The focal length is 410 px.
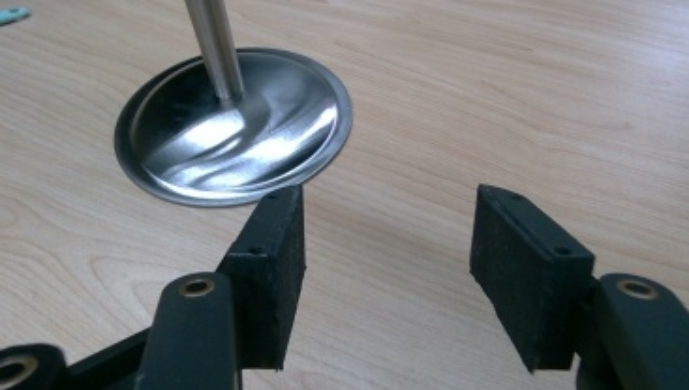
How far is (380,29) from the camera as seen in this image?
0.328 metres

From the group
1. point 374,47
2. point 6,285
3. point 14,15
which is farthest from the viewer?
point 14,15

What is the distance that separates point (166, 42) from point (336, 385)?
0.282m

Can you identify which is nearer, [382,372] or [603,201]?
[382,372]

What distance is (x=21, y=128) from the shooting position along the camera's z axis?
0.258m

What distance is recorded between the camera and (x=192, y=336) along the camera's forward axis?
0.058 m

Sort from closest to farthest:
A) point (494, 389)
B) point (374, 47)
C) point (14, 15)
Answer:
point (494, 389), point (374, 47), point (14, 15)

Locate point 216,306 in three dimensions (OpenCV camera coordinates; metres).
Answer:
(-0.020, 0.017, 0.064)

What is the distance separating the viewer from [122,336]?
0.178 meters

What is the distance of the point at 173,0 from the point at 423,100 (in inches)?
9.58

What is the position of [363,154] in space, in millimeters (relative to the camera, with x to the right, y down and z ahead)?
(11, -24, 243)

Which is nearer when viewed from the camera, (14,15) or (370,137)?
(370,137)

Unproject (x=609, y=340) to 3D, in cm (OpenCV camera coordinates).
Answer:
(4.0, 2.2, 6.1)

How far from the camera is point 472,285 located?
191mm

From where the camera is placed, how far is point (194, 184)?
0.739 feet

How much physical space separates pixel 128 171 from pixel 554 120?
0.860 ft

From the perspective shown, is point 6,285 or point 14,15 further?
point 14,15

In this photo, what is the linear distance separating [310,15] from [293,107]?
0.408 feet

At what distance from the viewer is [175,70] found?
278 mm

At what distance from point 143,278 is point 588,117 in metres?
0.279

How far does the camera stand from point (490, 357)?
0.171 meters

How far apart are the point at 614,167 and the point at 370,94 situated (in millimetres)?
156

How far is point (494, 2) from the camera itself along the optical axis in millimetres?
355
